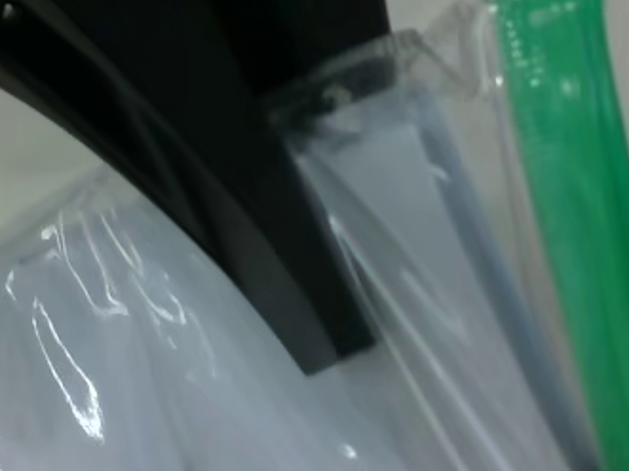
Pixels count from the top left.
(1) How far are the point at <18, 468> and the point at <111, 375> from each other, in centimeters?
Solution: 3.4 cm
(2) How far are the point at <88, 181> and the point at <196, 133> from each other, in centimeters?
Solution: 19.6 cm
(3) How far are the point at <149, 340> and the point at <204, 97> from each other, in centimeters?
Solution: 16.3 cm
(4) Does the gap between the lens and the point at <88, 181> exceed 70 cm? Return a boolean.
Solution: False
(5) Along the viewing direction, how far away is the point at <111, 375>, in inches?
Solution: 11.7 in
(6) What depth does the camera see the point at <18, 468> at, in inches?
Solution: 11.5 in
